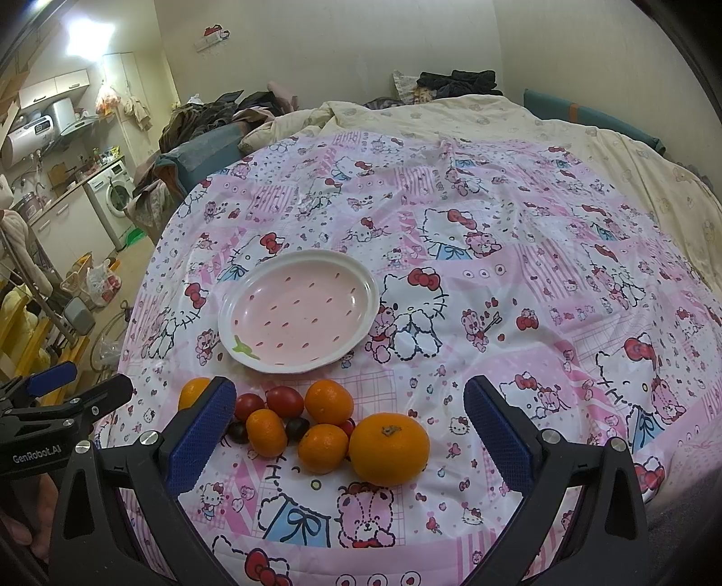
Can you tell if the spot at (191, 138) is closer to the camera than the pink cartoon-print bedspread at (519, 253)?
no

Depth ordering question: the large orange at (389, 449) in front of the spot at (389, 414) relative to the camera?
yes

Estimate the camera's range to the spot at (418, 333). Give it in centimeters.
That's 28.7 centimeters.

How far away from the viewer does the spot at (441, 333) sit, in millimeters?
Maybe 285 millimeters.

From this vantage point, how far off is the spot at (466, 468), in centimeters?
Roughly 17.7 centimeters.

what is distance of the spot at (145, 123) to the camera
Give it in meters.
That's 1.913 meters.

